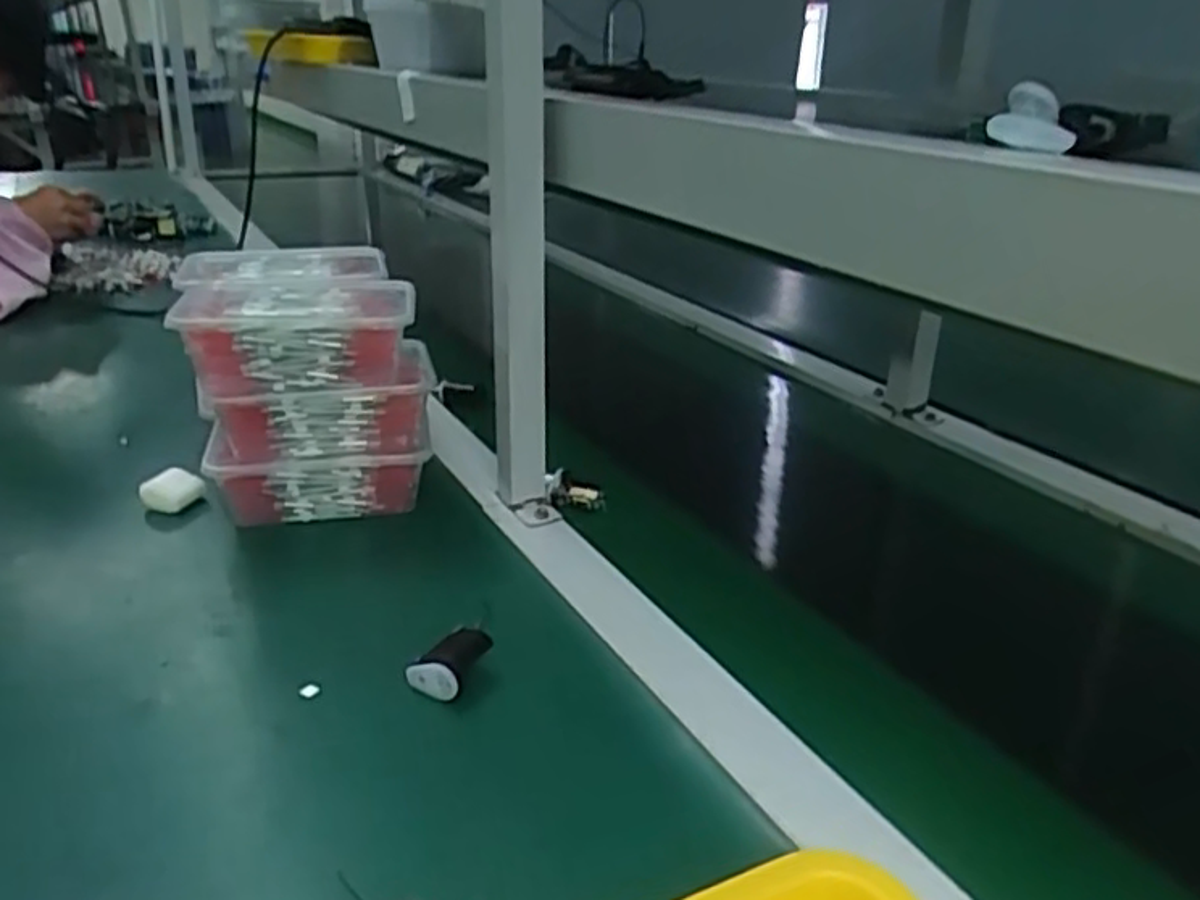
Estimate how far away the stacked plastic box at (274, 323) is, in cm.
72.0
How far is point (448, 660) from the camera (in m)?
0.534
